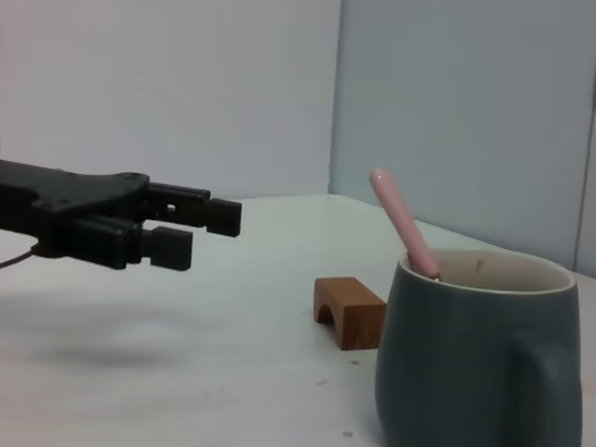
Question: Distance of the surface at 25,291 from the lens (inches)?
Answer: 21.9 inches

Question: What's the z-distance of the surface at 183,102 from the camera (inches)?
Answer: 35.1 inches

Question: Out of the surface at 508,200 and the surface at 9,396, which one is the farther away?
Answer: the surface at 508,200

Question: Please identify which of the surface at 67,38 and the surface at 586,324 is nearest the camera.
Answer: the surface at 586,324

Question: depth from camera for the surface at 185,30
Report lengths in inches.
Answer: 34.3 inches

